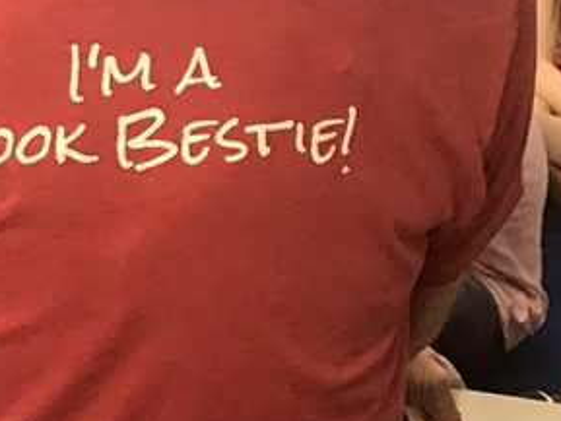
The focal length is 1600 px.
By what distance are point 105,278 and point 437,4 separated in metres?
0.26

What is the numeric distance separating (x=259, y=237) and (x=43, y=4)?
19cm

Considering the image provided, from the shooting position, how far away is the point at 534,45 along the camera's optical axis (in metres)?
1.09

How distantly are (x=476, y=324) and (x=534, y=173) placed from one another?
214 millimetres

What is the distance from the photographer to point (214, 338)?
3.18ft

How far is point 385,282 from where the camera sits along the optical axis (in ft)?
3.37

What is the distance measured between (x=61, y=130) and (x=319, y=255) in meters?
0.17

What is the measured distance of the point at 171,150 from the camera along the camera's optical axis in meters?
0.93

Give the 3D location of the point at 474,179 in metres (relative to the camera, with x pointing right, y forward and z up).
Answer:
(0.12, 1.07, 0.02)

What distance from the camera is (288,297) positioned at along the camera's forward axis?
98cm

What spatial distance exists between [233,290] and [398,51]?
0.18 m

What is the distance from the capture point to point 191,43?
94cm

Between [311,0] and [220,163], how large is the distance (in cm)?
11

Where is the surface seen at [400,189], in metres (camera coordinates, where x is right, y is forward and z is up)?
(0.07, 1.01, 0.01)

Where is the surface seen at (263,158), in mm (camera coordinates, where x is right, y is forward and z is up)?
(-11, 949, 31)

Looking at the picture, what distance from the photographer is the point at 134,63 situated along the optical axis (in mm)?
935

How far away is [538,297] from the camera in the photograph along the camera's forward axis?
2.30m

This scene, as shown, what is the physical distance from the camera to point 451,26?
3.30 ft
